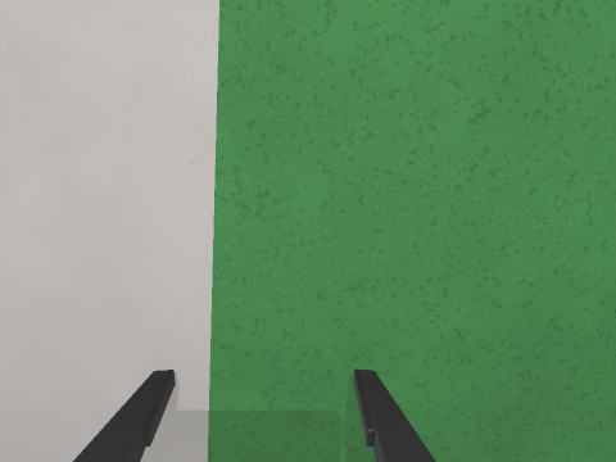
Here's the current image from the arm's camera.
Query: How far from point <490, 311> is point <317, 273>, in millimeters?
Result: 66 millimeters
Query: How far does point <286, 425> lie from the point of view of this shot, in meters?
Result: 0.168 meters
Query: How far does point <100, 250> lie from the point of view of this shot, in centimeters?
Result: 14.3 centimeters
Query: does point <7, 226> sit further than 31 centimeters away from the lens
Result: no
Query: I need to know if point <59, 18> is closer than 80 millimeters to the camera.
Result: no
